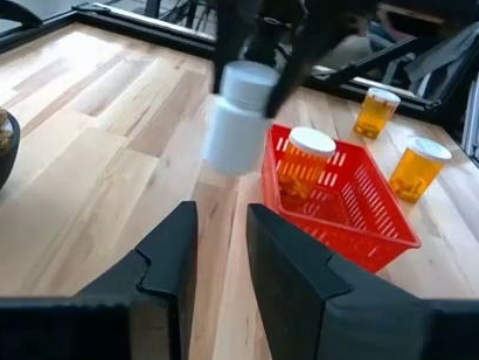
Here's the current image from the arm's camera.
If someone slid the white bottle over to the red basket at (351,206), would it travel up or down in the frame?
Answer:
down
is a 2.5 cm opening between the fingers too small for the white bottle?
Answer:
yes
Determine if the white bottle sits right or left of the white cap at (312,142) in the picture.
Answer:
left
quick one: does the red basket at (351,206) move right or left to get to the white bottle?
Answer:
left
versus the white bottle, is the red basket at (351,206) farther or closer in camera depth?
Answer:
farther
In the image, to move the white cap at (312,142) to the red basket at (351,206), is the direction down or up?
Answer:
down
